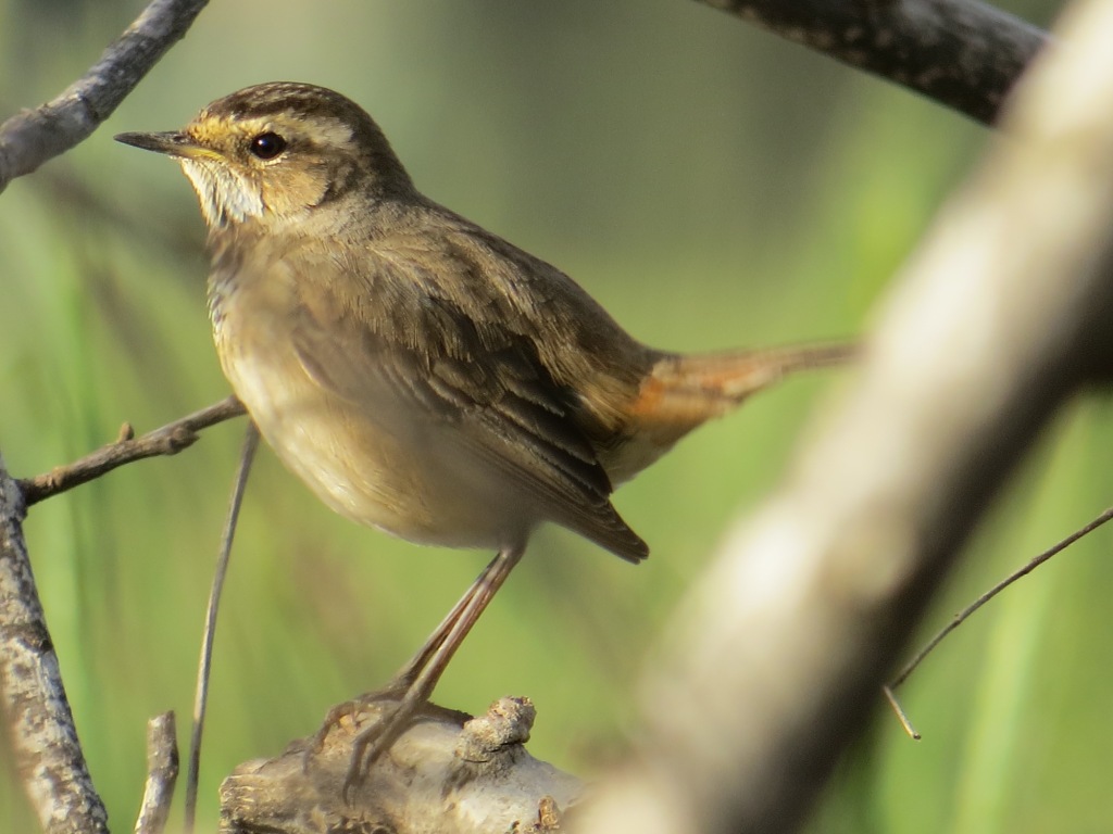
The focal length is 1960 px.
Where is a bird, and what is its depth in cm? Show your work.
Position in the image: (427, 354)
Endpoints: (172, 131), (645, 554)
Span in pixels = √((645 − 172)² + (554 − 131)²) = 635 px
True span ≈ 6.8 cm
Depth = focal length × true span / span in pixels = 1960 × 6.8 / 635 = 21.0 cm
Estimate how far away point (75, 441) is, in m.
0.185
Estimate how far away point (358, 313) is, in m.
0.207
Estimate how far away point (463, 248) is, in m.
0.217
